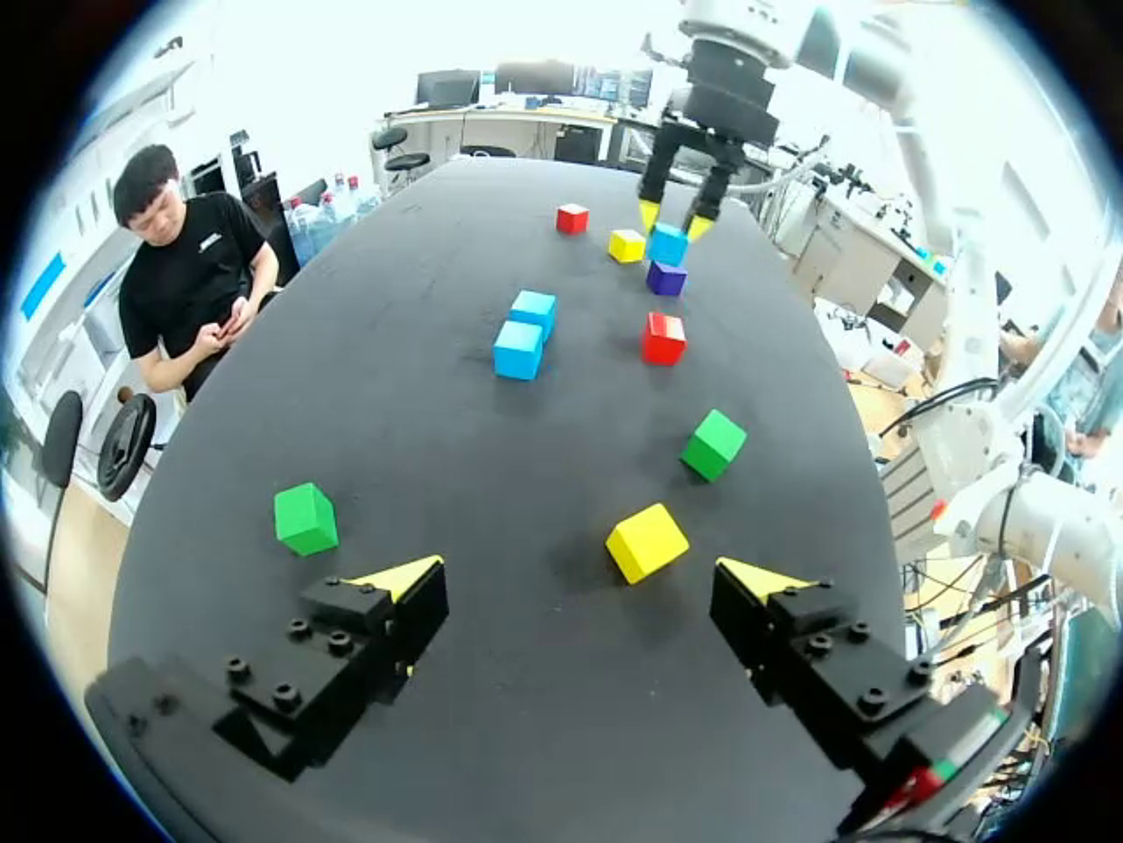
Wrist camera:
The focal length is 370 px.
Prompt: In a depth map coloured red for near and blue for far, would the green cube at (302, 508) be redder than the red cube at (664, 338)? Return JSON.
Response: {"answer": "yes"}

Prompt: Say the green cube at (302, 508) is blown leftward. Does it drift toward the middle or the edge of the image? Return JSON.
Response: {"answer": "the edge"}

Prompt: Reading the picture as a north-up map, is the red cube at (664, 338) further north than the green cube at (302, 508)? Return JSON.
Response: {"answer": "yes"}

Prompt: If the arm must stay on the far side of the red cube at (664, 338) from the green cube at (302, 508), which side of the red cube at (664, 338) should it be on, left or right? Return JSON.
Response: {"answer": "right"}

Prompt: If a depth image from this camera shows near things brighter, would the green cube at (302, 508) appear darker than the blue cube at (516, 350)? Return JSON.
Response: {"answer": "no"}

